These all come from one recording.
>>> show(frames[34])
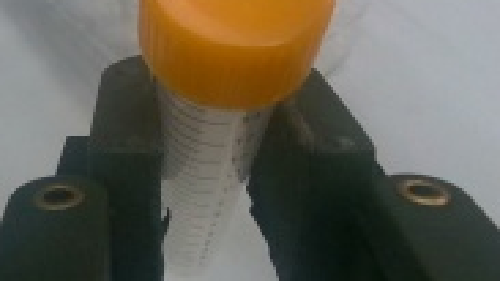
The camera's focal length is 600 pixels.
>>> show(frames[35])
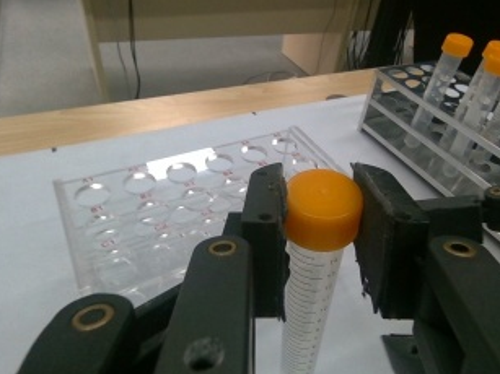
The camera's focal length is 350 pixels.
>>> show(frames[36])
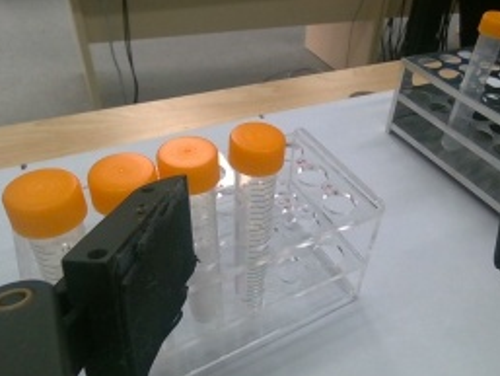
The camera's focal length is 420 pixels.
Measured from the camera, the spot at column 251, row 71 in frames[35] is 207.8 cm away.
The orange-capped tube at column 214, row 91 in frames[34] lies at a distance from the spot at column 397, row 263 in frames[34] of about 2.7 cm.
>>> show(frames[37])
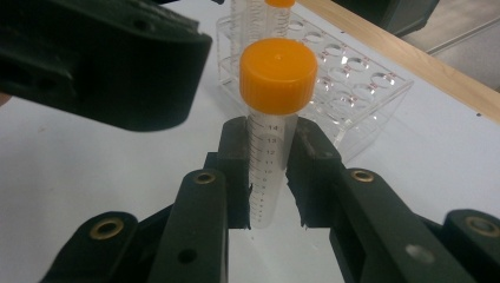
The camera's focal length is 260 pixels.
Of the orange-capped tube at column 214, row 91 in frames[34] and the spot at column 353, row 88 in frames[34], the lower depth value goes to the orange-capped tube at column 214, row 91 in frames[34].
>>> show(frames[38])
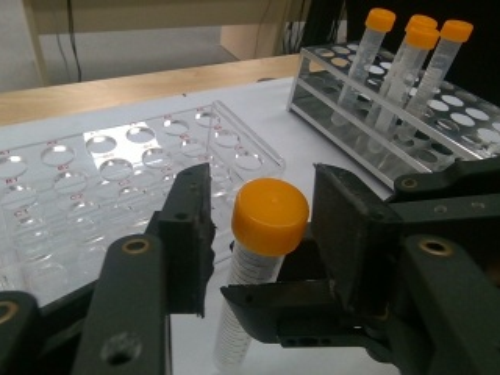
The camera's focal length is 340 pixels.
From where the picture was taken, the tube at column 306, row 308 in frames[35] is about 10.2 cm away.
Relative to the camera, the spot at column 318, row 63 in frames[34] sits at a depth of 25.9 cm.
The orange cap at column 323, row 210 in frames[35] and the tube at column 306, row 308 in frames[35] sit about 3.4 cm from each other.
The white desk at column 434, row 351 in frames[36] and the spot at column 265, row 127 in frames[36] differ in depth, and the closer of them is the spot at column 265, row 127 in frames[36].
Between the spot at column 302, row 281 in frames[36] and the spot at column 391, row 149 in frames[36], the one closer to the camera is the spot at column 302, row 281 in frames[36].
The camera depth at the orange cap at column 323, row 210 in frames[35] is 8.6 cm.
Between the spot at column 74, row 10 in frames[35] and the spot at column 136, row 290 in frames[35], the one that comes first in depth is the spot at column 136, row 290 in frames[35].
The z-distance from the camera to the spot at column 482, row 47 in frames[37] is 177.1 cm.
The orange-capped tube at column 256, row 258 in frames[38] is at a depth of 10.6 cm.
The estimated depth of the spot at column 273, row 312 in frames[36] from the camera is 23.6 cm.
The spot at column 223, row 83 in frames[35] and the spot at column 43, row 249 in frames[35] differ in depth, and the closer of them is the spot at column 43, row 249 in frames[35].
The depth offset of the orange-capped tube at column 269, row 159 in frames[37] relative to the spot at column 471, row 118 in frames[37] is -19.3 cm.
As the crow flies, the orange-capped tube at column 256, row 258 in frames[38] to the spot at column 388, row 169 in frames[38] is 24.5 cm.
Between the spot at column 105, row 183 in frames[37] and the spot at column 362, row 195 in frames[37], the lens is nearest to the spot at column 362, row 195 in frames[37].
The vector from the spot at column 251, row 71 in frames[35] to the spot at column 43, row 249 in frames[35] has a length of 196.8 cm.
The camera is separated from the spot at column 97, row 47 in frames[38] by 199.6 cm.
